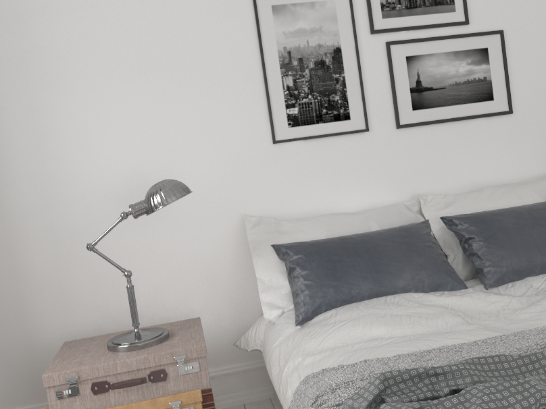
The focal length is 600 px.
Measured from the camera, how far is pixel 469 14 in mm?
3396

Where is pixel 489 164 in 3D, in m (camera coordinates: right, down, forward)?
(1.26, -0.23, 3.45)

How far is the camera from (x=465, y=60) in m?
3.40

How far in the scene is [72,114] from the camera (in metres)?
3.06

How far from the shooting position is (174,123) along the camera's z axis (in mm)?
3147

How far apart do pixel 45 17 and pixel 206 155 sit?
3.43 feet

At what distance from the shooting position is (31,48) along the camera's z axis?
3018mm

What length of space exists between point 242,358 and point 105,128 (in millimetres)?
1414

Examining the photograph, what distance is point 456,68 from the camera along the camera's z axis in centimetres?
339

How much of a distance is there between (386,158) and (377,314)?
1.15m

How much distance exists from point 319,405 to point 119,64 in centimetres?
209

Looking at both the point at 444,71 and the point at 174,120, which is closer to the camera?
the point at 174,120

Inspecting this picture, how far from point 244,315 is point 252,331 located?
26 cm

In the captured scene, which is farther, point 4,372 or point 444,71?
point 444,71

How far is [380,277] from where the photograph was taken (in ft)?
8.72

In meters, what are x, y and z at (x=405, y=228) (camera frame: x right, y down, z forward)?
(0.65, 0.12, 2.91)

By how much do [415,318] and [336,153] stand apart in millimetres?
1179

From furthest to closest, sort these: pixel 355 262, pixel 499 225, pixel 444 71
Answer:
pixel 444 71
pixel 499 225
pixel 355 262

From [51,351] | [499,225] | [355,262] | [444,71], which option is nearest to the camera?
[355,262]

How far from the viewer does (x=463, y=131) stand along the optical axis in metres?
3.42

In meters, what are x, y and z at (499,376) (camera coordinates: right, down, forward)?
(0.64, 0.48, 1.67)

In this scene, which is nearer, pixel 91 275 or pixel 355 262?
pixel 355 262

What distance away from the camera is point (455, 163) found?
342cm
